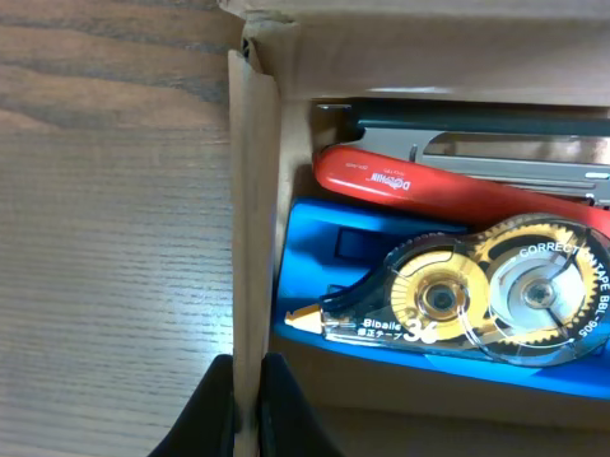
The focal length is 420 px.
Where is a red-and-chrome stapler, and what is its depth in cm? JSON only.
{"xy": [474, 191], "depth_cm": 12.9}
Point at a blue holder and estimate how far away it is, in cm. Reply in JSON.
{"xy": [340, 237], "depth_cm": 14.2}
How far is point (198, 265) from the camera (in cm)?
17.5
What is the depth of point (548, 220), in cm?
12.0
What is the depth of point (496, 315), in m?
0.124
